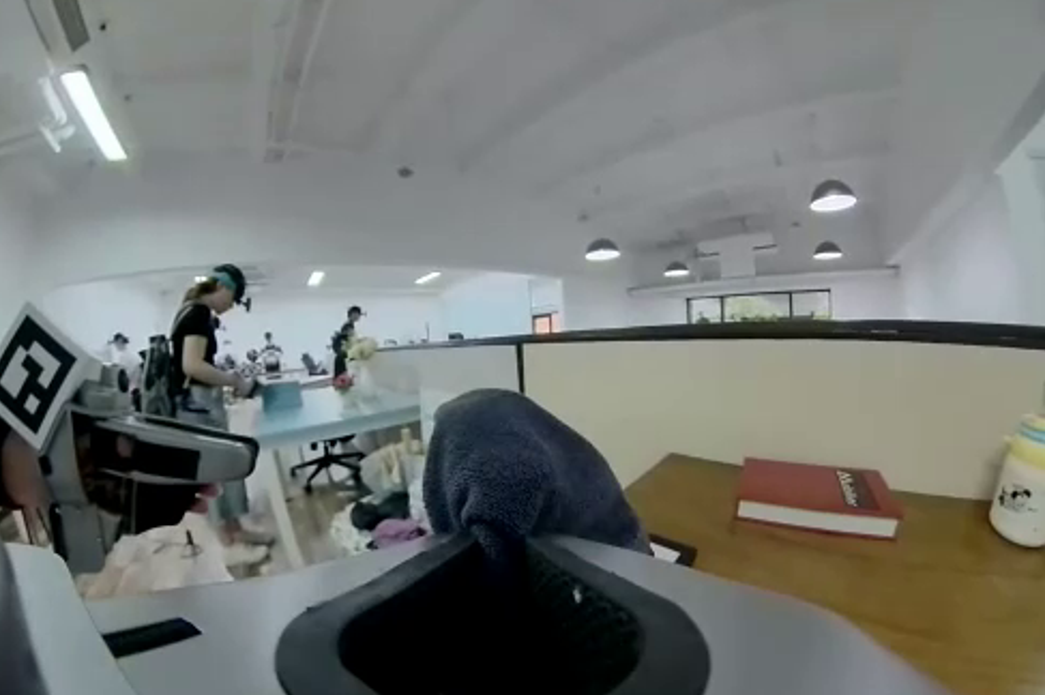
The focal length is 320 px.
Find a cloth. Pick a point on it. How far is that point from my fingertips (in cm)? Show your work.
Where the fingertips would meet: at (479, 525), depth: about 10.7 cm
Cloth: at (509, 472), depth: about 10.8 cm
Forward = object depth - fingertip depth = 10.8 - 10.7 = 0.1 cm
Right of the fingertips: about 1.0 cm
Down from the fingertips: about -1.9 cm
Distance = sqrt(forward^2 + right^2 + down^2) = sqrt(0.1^2 + 1.0^2 + (-1.9)^2) = 2.1 cm
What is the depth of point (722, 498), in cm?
45.4
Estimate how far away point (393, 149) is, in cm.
334.3
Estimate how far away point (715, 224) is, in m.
4.594
